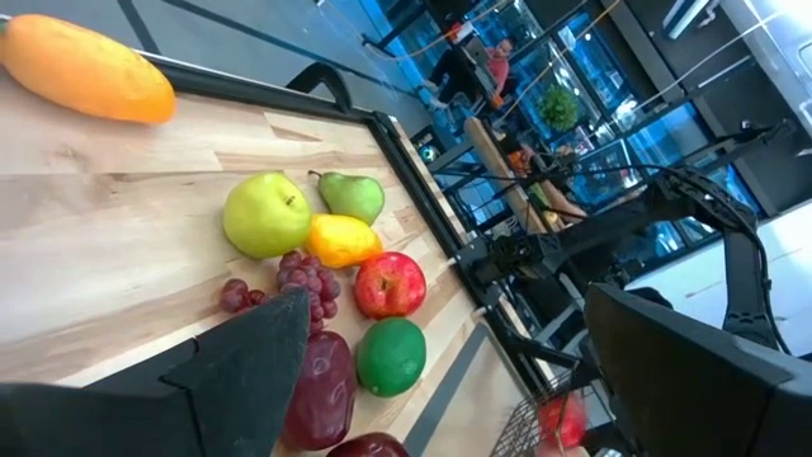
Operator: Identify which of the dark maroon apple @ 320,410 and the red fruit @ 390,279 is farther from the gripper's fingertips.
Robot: The red fruit
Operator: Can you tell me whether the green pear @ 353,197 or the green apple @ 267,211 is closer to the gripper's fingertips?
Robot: The green apple
